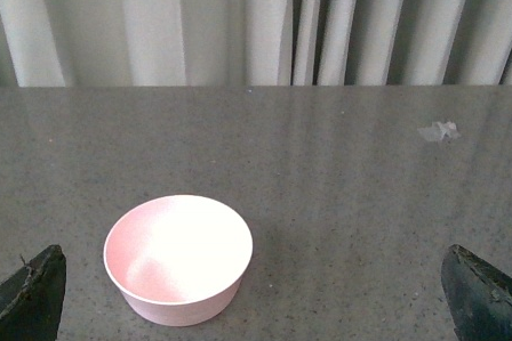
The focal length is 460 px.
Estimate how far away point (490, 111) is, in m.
0.65
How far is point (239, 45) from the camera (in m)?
0.70
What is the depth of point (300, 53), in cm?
68.4
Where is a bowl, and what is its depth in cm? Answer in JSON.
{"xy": [180, 260], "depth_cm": 41.5}
